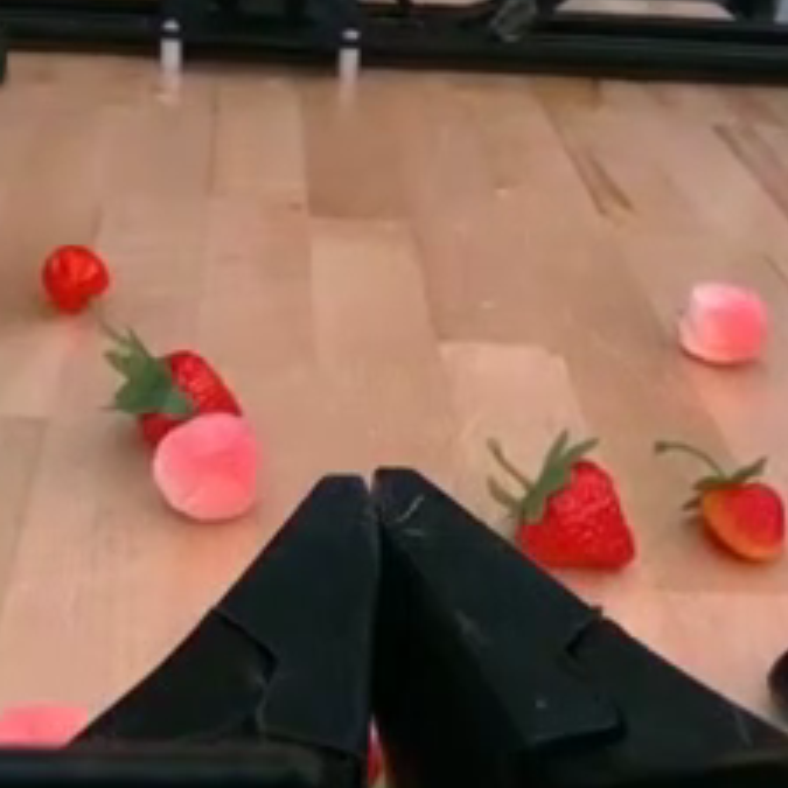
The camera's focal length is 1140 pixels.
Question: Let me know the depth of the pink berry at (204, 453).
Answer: 34.4 cm.

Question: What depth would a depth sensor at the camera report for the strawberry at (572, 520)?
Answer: 33.0 cm.

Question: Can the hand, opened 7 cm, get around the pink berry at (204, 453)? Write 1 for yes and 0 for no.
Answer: 1

